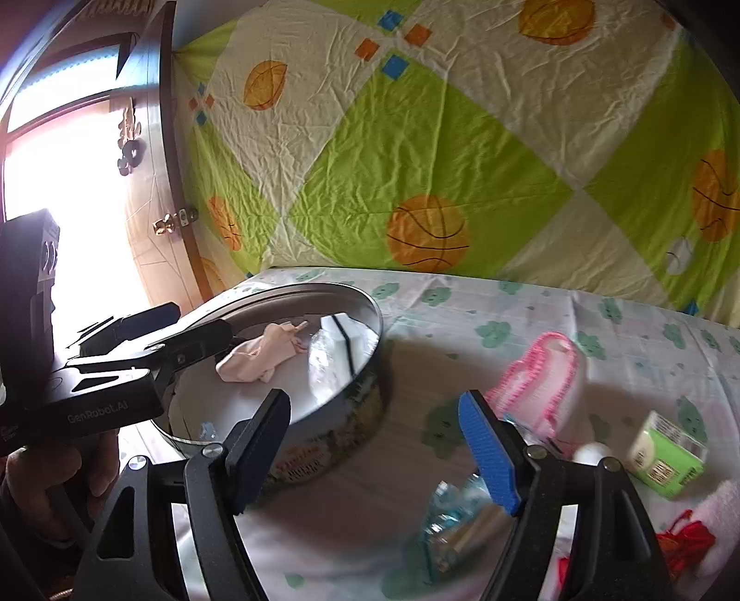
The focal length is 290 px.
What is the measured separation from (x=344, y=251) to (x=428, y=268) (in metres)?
0.174

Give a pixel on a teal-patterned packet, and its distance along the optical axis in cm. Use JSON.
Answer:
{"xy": [453, 523], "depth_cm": 12.0}

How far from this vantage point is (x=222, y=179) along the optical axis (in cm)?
59.9

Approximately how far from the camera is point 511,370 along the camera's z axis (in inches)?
8.59

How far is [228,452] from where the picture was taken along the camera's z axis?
0.234 ft

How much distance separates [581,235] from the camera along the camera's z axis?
0.339 m

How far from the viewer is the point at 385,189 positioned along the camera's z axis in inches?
17.36

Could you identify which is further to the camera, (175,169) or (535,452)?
(175,169)

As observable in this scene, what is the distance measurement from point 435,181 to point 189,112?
75.5 cm

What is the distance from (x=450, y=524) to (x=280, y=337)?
260 millimetres

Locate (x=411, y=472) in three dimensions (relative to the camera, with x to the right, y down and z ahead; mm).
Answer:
(29, 115, 189)

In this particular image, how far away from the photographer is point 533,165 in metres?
0.312

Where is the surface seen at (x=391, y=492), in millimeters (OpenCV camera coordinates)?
(13, 124, 176)

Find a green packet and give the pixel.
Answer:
(666,458)

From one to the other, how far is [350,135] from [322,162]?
80 mm

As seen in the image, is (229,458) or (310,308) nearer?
(229,458)

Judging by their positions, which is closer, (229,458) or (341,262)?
(229,458)

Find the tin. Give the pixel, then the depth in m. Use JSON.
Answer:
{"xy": [370, 370], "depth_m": 0.208}

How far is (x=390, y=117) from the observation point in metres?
0.367

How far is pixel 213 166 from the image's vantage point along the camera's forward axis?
59.2 centimetres
